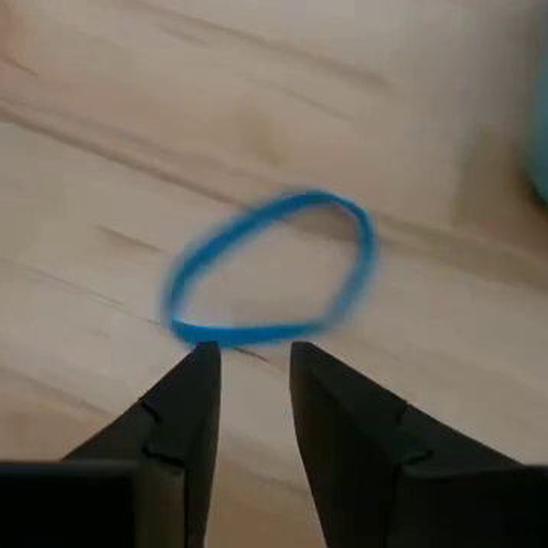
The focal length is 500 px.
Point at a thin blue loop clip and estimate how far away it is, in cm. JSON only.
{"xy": [247, 226], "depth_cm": 16.5}
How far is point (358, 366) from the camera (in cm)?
14.8
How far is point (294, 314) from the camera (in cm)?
15.4
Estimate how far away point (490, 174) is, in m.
0.173
